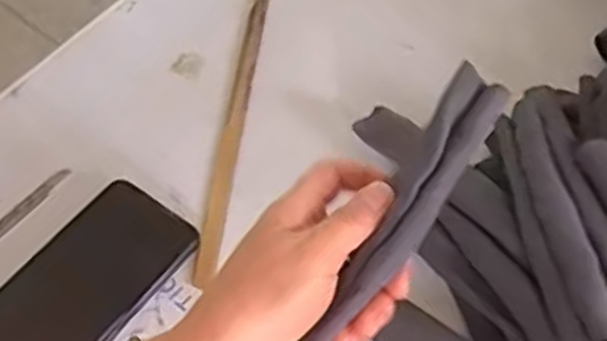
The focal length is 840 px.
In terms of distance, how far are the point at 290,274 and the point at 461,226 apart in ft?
0.514

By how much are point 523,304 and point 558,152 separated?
106mm

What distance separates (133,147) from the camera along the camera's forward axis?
1.974ft

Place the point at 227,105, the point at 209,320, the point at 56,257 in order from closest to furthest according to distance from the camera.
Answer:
the point at 209,320 < the point at 56,257 < the point at 227,105

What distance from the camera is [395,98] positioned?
0.632 m

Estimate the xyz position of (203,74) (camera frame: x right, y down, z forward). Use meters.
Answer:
(-0.076, -0.073, 0.642)

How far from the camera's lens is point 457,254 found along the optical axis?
0.509 m

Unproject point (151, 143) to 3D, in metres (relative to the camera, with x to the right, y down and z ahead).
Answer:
(-0.110, -0.020, 0.605)

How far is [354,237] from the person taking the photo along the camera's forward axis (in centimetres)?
41.2

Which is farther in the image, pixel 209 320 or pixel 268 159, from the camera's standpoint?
pixel 268 159

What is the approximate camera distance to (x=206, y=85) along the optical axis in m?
0.636

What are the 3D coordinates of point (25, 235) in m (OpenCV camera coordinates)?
(-0.187, 0.044, 0.559)

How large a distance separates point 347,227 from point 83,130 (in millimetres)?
273

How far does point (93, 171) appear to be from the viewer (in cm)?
58.9

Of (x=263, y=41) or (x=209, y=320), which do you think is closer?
(x=209, y=320)

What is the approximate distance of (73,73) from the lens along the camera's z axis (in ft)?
2.064

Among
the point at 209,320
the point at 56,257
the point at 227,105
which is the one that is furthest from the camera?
the point at 227,105

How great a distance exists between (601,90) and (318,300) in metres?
0.290

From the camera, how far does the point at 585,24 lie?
659 millimetres

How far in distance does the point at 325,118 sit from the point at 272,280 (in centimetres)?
25.0

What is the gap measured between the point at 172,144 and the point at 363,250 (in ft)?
0.770

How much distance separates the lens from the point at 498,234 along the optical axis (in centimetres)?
50.4

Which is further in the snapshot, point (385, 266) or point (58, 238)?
point (58, 238)
